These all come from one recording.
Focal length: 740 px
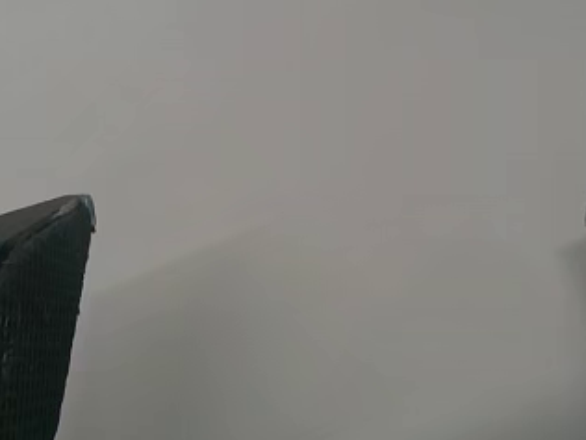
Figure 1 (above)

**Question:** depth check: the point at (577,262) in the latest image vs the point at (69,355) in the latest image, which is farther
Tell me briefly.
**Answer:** The point at (577,262) in the latest image, by depth.

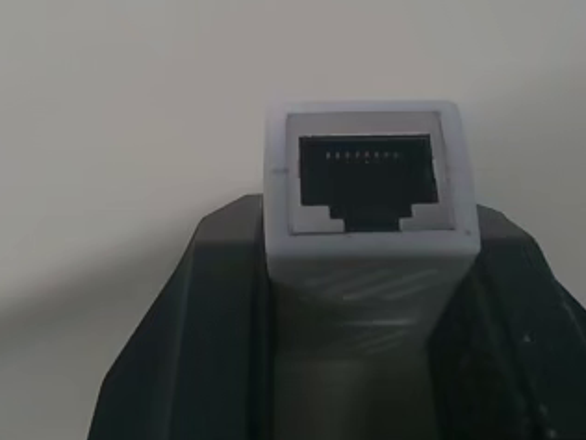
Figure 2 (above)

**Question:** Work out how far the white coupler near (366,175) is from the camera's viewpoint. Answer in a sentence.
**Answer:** I'd estimate 7.3 cm.

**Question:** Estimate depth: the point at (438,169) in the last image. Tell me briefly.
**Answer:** About 7.4 cm from the camera.

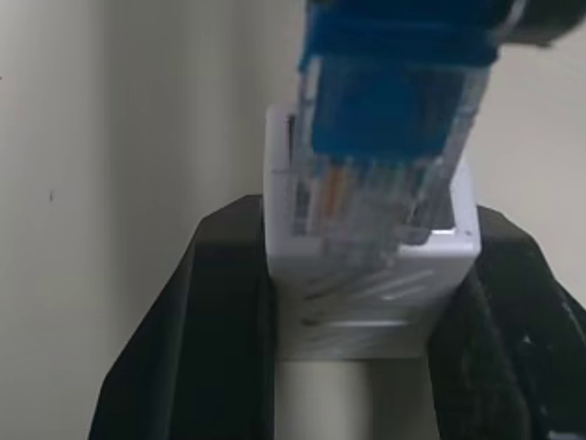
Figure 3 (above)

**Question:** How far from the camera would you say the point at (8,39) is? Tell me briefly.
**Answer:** Approximately 11.1 cm.

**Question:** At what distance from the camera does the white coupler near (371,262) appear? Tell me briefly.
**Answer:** 7.1 cm from the camera.

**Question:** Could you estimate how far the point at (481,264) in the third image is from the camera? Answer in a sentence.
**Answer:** The depth is 7.4 cm.

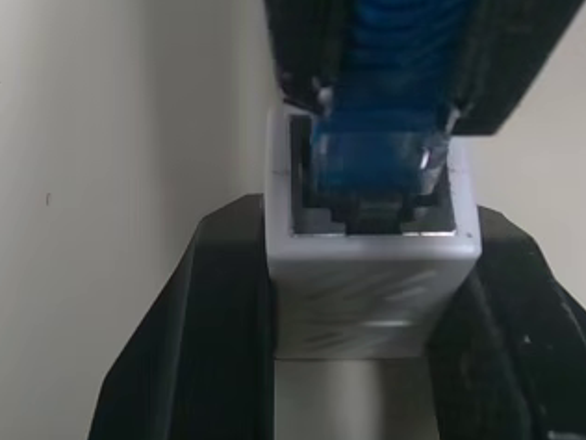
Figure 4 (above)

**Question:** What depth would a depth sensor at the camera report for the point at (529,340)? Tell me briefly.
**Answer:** Estimated at 6.8 cm.

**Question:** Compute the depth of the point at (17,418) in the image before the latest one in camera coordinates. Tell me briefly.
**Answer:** Depth: 9.0 cm.

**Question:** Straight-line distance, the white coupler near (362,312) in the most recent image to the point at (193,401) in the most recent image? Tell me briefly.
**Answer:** ~2.5 cm

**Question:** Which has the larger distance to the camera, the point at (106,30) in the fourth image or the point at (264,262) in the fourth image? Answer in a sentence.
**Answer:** The point at (106,30) in the fourth image is further away.

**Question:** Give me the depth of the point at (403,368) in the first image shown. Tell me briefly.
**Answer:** Close to 10.6 cm.

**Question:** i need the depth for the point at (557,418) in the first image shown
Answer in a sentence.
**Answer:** It's 9.8 cm away.

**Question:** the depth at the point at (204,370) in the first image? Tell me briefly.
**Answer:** Depth: 10.8 cm.

